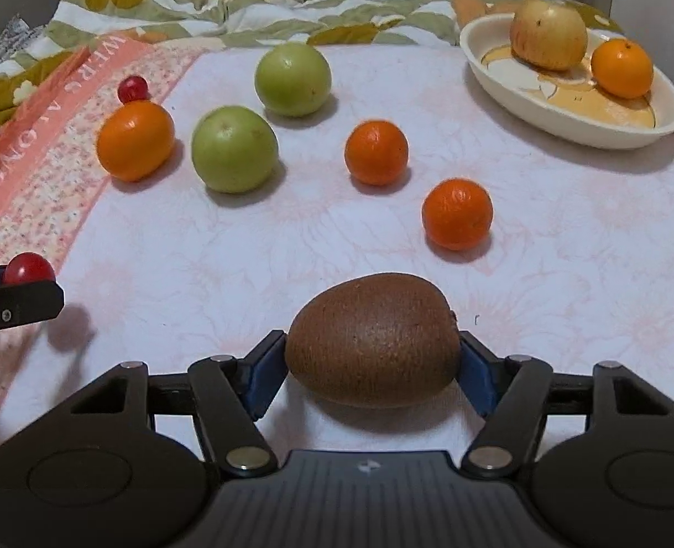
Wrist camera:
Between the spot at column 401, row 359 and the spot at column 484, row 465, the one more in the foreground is the spot at column 484, row 465.
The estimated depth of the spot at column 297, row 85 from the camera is 10 in.
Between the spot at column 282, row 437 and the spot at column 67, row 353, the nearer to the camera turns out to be the spot at column 282, row 437.
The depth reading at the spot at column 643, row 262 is 7 in.
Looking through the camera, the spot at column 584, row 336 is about 7 in away.
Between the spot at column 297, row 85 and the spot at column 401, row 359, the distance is 8 in.
